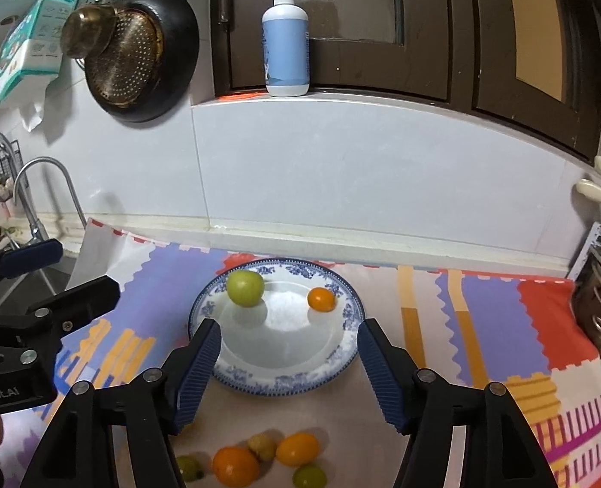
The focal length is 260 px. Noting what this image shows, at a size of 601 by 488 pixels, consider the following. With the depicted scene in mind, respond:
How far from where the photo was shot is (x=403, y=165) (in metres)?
0.322

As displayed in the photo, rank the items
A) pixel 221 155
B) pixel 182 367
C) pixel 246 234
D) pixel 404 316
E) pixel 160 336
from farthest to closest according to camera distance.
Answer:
pixel 246 234
pixel 221 155
pixel 404 316
pixel 160 336
pixel 182 367

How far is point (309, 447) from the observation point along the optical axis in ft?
0.565

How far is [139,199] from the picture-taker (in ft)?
1.382

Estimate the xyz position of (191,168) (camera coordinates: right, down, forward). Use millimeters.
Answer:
(-167, -118, 373)

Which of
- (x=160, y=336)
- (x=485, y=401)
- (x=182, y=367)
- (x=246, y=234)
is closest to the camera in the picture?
(x=485, y=401)

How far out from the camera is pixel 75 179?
41.6 cm

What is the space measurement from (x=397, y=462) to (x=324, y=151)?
367mm

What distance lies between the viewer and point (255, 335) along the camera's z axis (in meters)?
0.300

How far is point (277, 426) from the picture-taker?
0.209 m

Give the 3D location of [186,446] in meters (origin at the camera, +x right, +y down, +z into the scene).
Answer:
(-0.108, 0.195, 0.181)

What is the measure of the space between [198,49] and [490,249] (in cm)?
53.2

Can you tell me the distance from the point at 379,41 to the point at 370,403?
0.461m

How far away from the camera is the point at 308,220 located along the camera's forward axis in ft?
1.294

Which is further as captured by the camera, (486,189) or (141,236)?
(141,236)

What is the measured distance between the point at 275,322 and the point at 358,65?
37.3 centimetres

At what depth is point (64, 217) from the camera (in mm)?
488

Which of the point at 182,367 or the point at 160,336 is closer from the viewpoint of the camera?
the point at 182,367

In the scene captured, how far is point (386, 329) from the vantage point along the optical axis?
1.013 feet

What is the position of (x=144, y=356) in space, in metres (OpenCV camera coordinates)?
(-0.191, 0.138, 0.263)

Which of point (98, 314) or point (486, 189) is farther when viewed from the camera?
point (486, 189)

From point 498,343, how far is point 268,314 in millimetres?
324

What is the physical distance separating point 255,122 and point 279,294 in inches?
9.25
